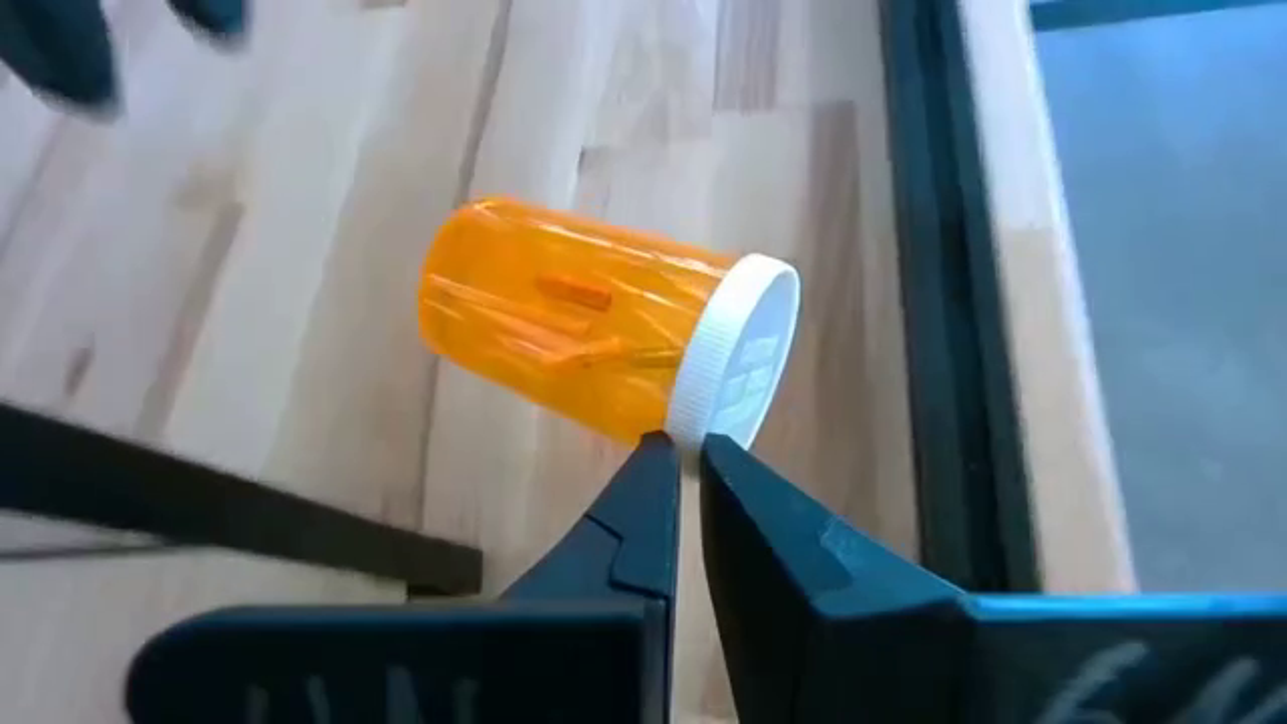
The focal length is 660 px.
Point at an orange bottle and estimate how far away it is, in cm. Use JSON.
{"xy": [628, 324], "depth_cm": 11.5}
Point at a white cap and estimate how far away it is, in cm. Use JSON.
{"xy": [739, 344], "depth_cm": 10.8}
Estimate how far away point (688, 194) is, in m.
0.206
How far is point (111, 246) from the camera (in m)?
0.254
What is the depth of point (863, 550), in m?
0.068
